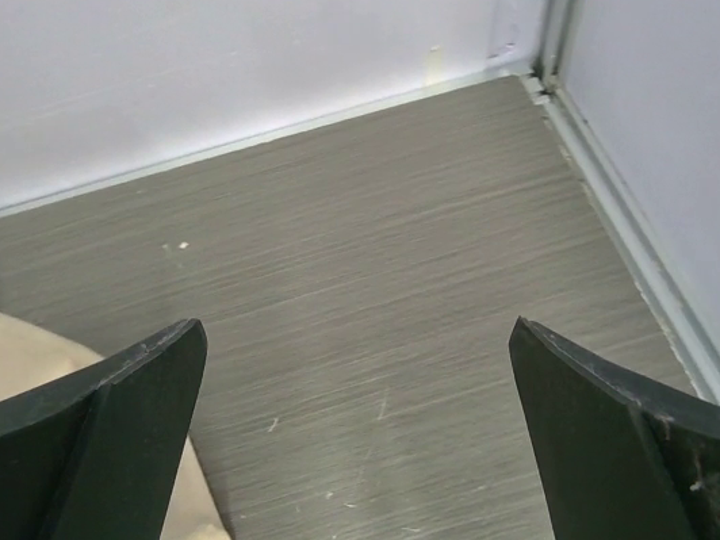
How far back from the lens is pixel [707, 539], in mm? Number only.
65
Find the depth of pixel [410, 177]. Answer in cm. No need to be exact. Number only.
53
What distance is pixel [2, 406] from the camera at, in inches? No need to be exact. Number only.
3
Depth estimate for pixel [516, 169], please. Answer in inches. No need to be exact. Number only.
20
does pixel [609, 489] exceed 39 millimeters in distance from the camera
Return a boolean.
true
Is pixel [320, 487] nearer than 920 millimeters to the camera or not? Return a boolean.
true
